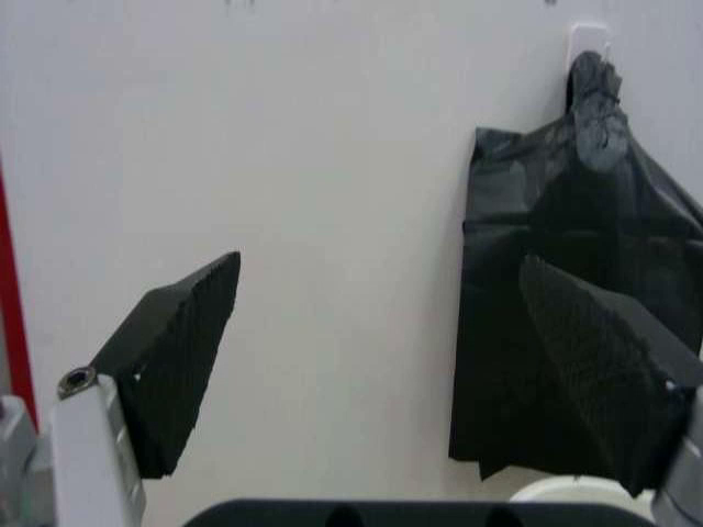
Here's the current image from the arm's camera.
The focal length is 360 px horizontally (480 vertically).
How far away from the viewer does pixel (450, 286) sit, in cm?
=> roughly 48.9 cm
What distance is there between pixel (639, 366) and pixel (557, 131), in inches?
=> roughly 16.6 in
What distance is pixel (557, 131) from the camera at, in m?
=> roughly 0.425 m
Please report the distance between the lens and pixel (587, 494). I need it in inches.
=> roughly 14.0 in
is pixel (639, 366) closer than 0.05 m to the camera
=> no
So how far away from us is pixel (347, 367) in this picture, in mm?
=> roughly 497 mm
